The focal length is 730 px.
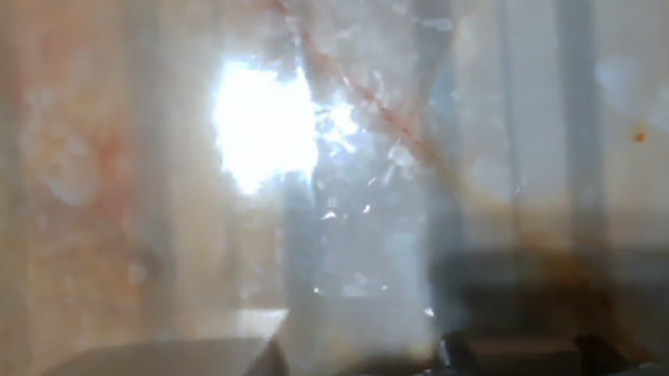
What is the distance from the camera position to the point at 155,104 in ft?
0.77

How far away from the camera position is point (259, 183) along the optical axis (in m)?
0.23

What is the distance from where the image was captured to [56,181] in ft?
0.77

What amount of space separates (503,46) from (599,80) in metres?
0.03

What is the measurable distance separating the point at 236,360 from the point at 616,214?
123 millimetres

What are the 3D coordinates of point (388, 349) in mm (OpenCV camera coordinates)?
(17, 50, 229)

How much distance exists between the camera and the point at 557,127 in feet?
0.74

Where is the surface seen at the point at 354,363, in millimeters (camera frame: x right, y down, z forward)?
(6, 55, 230)

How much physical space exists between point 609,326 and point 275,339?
10.4 cm

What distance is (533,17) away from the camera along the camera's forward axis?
227 mm

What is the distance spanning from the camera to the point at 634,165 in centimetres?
22.5

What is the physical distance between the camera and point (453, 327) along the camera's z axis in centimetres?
22.7

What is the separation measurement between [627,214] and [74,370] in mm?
167

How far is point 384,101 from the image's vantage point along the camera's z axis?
23.0 centimetres

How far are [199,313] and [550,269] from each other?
0.11 meters

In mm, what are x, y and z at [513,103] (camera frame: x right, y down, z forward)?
(56, -27, 227)

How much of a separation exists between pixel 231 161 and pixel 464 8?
8.7 centimetres

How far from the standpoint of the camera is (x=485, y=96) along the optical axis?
22.8cm
